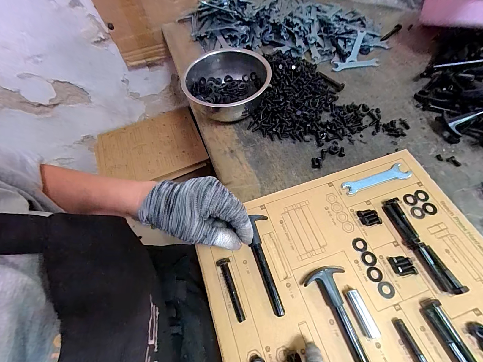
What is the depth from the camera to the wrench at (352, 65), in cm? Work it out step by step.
Opposite edges: (332, 67), (379, 64)
Real span parallel to the image plane ≈ 11.0 cm
Apparent span = √((379 − 332)² + (67 − 64)²) = 47 px
Focal length ≈ 220 px
Distance from the camera = focal length × real span / apparent span = 220 × 11.0 / 47 = 51.5 cm
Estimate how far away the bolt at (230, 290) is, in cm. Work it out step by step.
Opposite edges: (221, 258), (239, 322)
Real span parallel to the image plane ≈ 8.5 cm
Apparent span = √((239 − 221)² + (322 − 258)²) = 66 px
Distance from the camera = focal length × real span / apparent span = 220 × 8.5 / 66 = 28.3 cm
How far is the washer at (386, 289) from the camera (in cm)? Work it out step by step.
Opposite edges: (377, 289), (395, 289)
Real span parallel to the image plane ≈ 2.2 cm
Apparent span = 395 − 377 = 18 px
Distance from the camera = focal length × real span / apparent span = 220 × 2.2 / 18 = 26.9 cm
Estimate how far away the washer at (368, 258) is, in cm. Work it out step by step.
Opposite edges: (360, 258), (376, 258)
Real span parallel to the image plane ≈ 2.2 cm
Apparent span = 376 − 360 = 16 px
Distance from the camera = focal length × real span / apparent span = 220 × 2.2 / 16 = 30.3 cm
